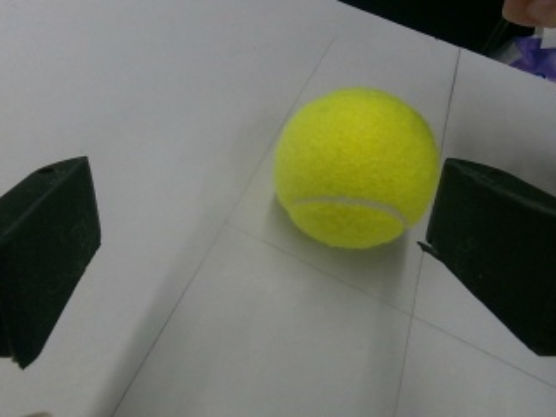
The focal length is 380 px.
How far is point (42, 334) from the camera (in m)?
0.071
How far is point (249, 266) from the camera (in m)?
0.166
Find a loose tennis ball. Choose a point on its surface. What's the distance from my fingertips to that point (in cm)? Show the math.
Where the fingertips would meet: pixel (255, 192), depth ≈ 10.8 cm
Loose tennis ball: pixel (355, 165), depth ≈ 13.2 cm
Ahead = object depth − fingertip depth = 13.2 − 10.8 = 2.4 cm
Right of the fingertips ≈ 3.6 cm
Down from the fingertips ≈ -1.0 cm
Distance = √(ahead² + right² + down²) = √(2.4² + 3.6² + (-1.0)²) = 4.4 cm
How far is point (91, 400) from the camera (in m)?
0.127
